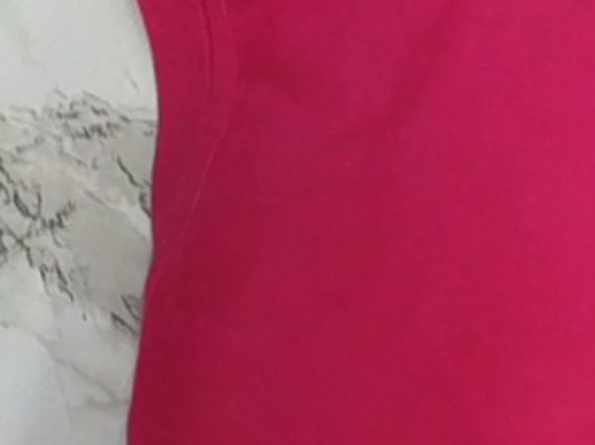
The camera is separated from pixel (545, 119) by 206 mm.
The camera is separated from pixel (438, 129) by 204 mm.
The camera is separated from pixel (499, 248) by 196 mm.
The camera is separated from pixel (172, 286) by 196 mm.
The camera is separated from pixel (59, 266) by 200 mm.
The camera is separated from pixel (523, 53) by 211 mm.
